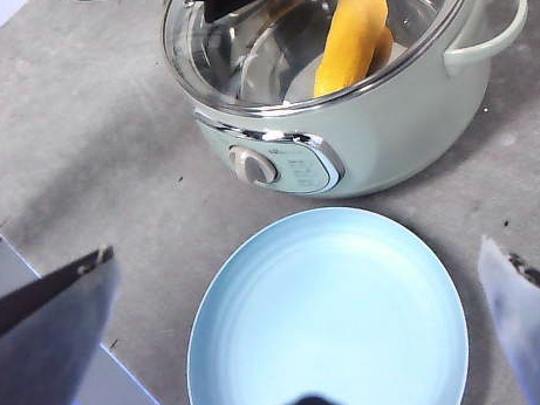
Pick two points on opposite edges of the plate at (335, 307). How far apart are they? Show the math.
Real size ≈ 19.9 cm
Edge pixels: (193, 324), (465, 324)
Apparent size = 465 − 193 = 272 px
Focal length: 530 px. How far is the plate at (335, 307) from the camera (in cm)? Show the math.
Distance from the camera = focal length × real size / apparent size = 530 × 19.9 / 272 = 38.8 cm
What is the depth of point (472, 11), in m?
0.34
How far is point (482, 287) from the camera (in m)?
0.37
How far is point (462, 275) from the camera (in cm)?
37.7
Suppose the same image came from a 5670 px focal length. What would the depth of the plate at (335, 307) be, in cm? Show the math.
Distance from the camera = focal length × real size / apparent size = 5670 × 19.9 / 272 = 414.8 cm
